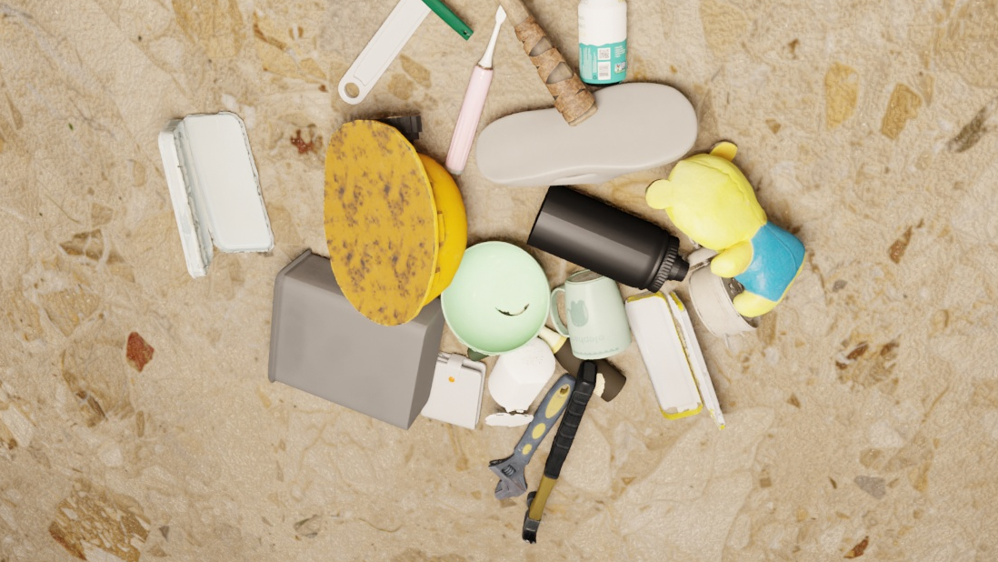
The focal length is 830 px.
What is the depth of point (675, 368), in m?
1.121
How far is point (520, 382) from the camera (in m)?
1.150
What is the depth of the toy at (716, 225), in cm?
99.8
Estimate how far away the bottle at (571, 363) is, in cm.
117.8
